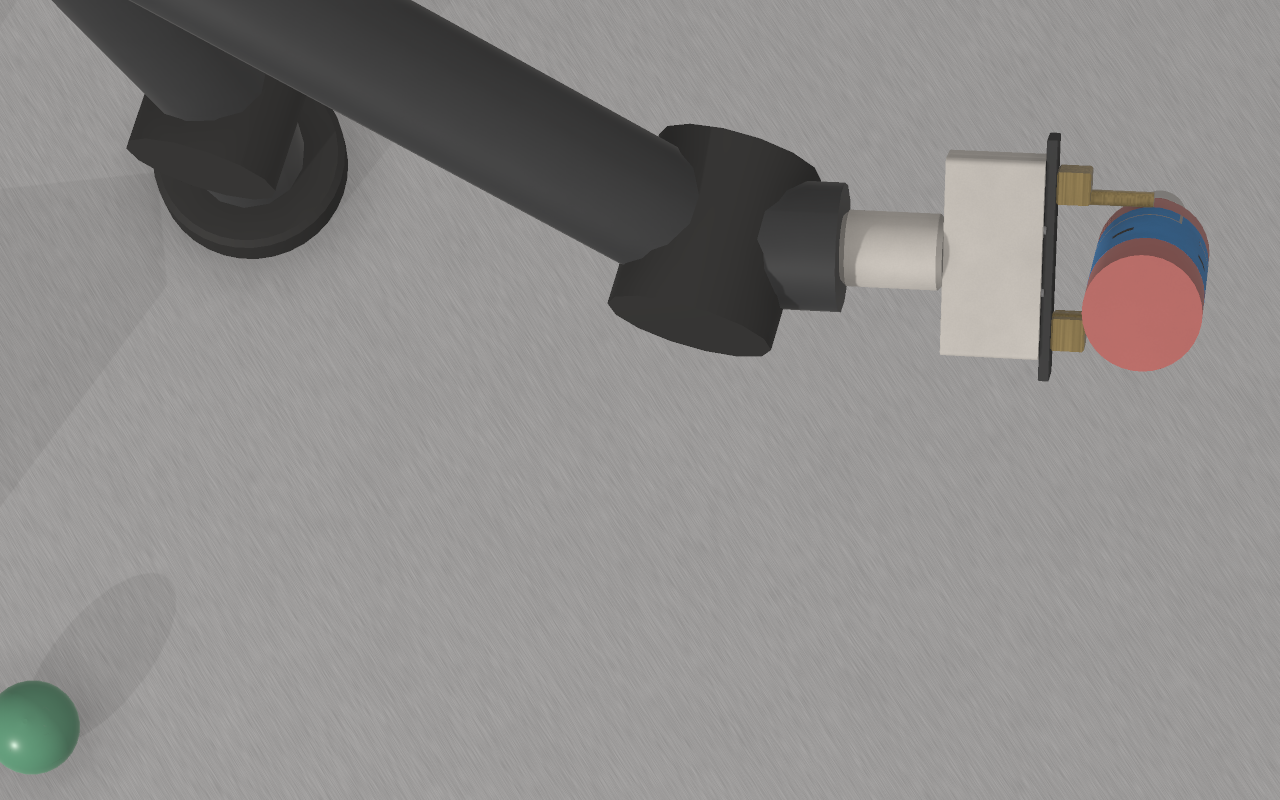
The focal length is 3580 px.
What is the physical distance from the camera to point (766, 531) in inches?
87.47

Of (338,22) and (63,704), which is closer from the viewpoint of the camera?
(338,22)

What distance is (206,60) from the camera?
2002 mm

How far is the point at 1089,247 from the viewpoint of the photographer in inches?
89.08

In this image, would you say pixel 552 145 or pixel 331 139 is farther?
pixel 331 139

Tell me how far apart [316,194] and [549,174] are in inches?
15.30

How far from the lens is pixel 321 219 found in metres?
2.241

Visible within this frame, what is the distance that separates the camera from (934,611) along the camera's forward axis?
221.2 cm

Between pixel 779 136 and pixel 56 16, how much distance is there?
0.469 meters

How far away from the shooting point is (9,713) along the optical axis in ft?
7.019

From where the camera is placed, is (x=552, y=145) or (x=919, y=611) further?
(x=919, y=611)

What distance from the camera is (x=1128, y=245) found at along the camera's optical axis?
5.942ft

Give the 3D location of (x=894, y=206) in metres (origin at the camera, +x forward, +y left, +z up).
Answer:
(2.268, -0.161, 0.123)

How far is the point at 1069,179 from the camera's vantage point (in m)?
1.887

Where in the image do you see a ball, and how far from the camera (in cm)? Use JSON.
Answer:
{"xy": [36, 727], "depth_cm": 213.6}

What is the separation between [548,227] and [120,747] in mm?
420

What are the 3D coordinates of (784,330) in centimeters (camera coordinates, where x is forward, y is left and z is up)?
(225.0, -9.1, 4.4)

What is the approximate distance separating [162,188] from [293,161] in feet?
0.299
